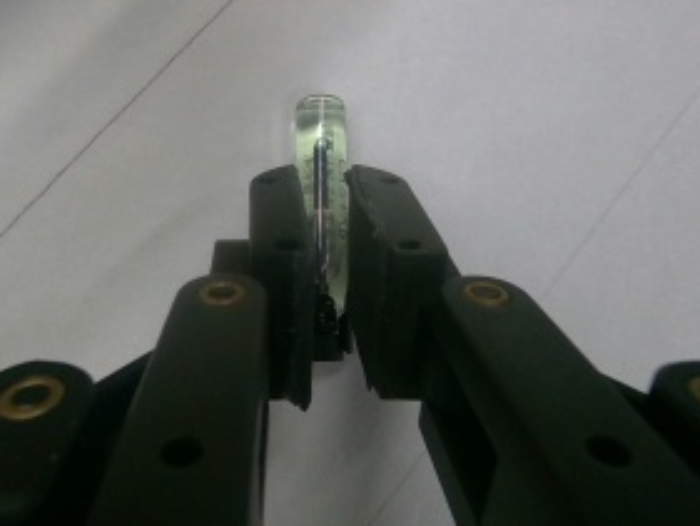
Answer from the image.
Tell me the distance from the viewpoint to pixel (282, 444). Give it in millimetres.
About 105 mm
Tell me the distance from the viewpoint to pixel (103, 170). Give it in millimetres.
About 108 mm
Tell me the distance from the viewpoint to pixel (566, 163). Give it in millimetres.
About 125 mm
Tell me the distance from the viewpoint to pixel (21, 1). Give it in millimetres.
About 110 mm
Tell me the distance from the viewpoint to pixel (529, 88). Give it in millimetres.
About 126 mm
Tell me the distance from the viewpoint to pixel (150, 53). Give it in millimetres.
About 113 mm
